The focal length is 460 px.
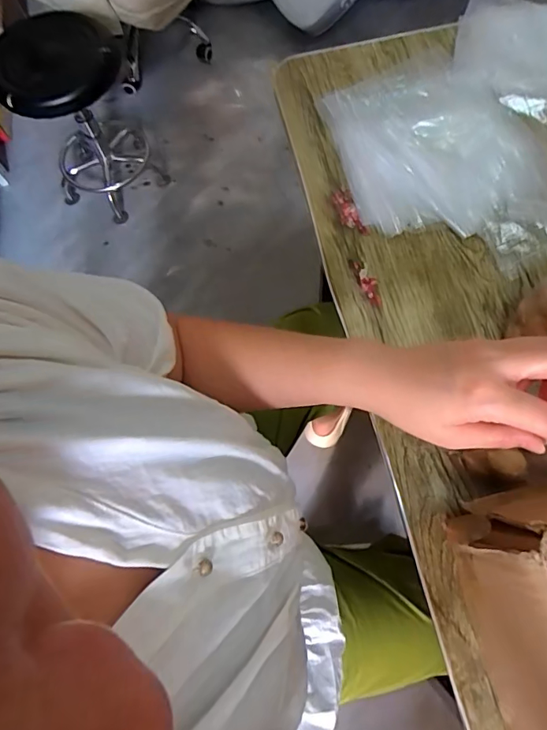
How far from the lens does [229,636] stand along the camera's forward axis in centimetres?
27.0

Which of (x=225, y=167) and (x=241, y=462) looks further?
(x=225, y=167)

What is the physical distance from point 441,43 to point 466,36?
0.034 metres

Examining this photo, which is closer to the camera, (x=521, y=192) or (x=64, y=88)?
(x=521, y=192)

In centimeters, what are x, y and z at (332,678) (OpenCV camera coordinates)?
(5.8, 30.4, 48.1)

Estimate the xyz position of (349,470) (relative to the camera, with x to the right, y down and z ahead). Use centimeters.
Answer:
(19.4, 26.4, 119.8)

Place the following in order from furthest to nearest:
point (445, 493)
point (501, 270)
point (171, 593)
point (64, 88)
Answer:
point (64, 88)
point (501, 270)
point (445, 493)
point (171, 593)

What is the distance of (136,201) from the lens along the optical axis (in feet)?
5.122

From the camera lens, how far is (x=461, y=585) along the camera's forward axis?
44.0 centimetres

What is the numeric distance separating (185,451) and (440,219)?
0.430m

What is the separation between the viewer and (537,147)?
561mm

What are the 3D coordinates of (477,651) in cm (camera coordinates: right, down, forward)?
(17.9, 24.8, 42.5)

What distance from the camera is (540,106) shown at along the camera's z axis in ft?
1.897

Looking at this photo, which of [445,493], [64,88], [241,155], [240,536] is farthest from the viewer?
[241,155]

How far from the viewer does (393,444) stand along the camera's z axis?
0.480m

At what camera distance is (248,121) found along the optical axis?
1.587 meters

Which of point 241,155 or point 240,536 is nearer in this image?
point 240,536

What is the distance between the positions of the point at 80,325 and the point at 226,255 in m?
1.207

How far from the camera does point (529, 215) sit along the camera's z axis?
534mm

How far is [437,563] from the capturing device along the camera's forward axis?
0.450 m

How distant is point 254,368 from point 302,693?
8.86 inches

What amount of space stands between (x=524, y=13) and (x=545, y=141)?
20.9cm

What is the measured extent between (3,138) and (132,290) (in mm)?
1893
